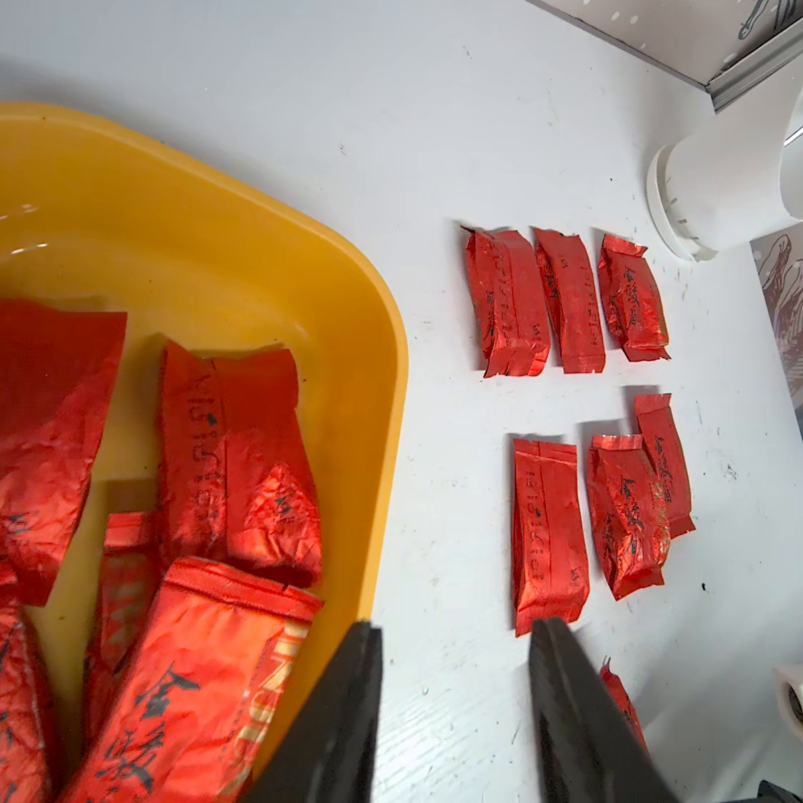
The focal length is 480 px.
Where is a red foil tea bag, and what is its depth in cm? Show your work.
Location: (176, 747)
Endpoints: (126, 670), (264, 735)
Size in pixels = sqrt((264 - 126)^2 + (735 - 670)^2) = 153 px
True size: about 5.0 cm
Distance from the camera = focal length * true size / size in pixels = 480 * 5.0 / 153 = 15.7 cm
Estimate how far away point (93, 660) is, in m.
0.16
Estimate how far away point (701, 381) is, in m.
0.47
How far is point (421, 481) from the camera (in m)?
0.27
